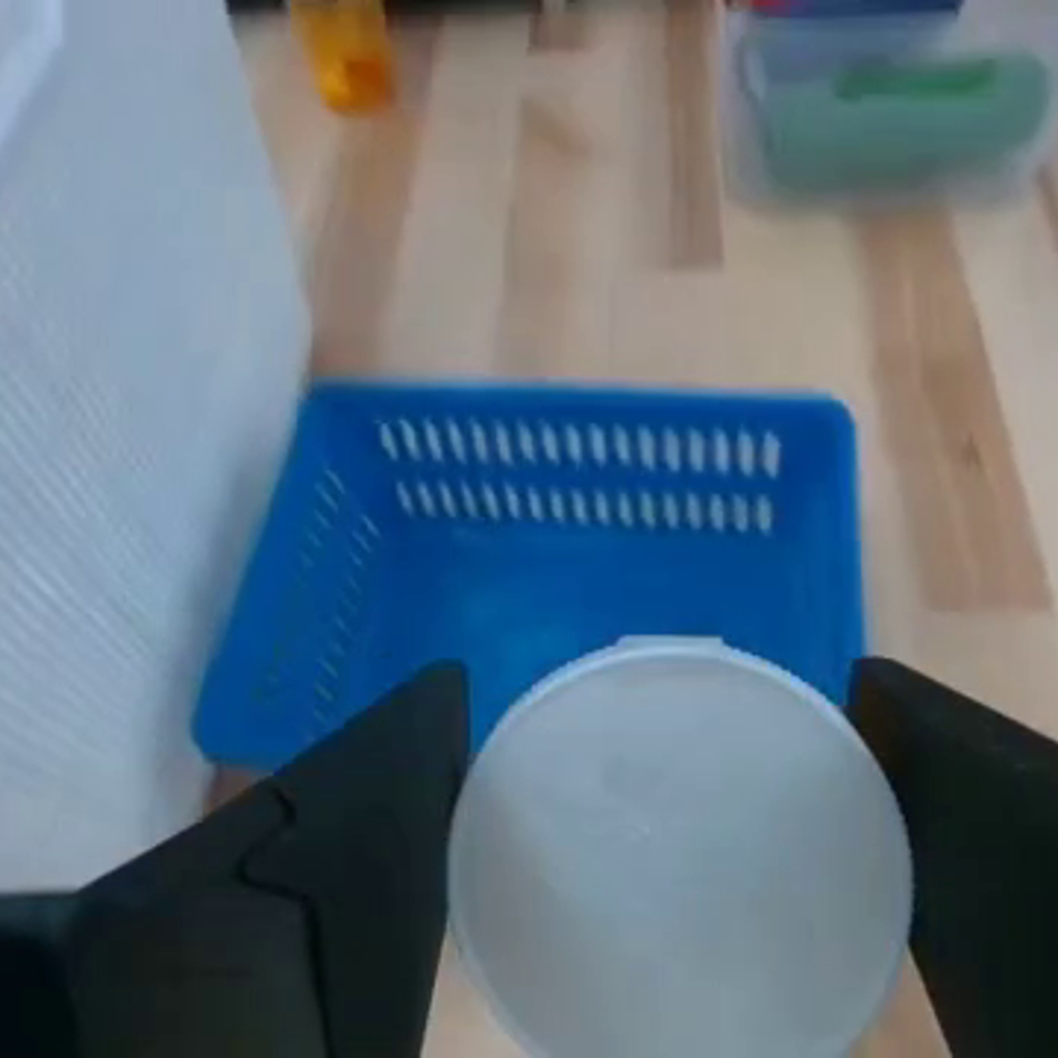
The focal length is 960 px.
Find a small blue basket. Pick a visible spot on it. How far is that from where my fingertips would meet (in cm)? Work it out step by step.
Where the fingertips would meet: at (673, 704), depth ≈ 11.0 cm
Small blue basket: at (515, 524), depth ≈ 30.1 cm
Forward = object depth - fingertip depth = 30.1 - 11.0 = 19.1 cm
Right of the fingertips ≈ -3.2 cm
Down from the fingertips ≈ -2.3 cm
Distance = √(forward² + right² + down²) = √(19.1² + (-3.2)² + (-2.3)²) = 19.5 cm
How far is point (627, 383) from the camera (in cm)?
33.9
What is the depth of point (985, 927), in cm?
7.7
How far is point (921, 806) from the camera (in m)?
0.088
